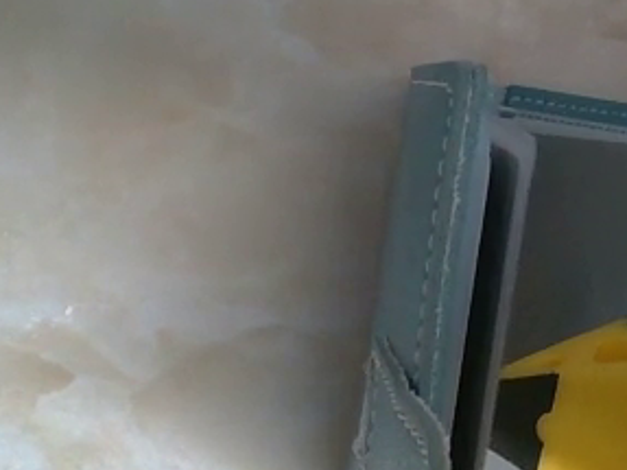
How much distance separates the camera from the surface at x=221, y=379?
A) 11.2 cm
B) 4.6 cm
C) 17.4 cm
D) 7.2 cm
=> C)
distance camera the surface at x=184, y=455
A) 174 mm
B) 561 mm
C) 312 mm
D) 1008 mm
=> A)
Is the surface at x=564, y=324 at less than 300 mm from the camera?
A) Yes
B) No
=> A)
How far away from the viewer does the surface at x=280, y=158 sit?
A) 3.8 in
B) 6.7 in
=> B)
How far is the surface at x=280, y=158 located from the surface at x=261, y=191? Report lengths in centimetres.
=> 0.7 cm.
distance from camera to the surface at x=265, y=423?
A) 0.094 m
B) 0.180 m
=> B)
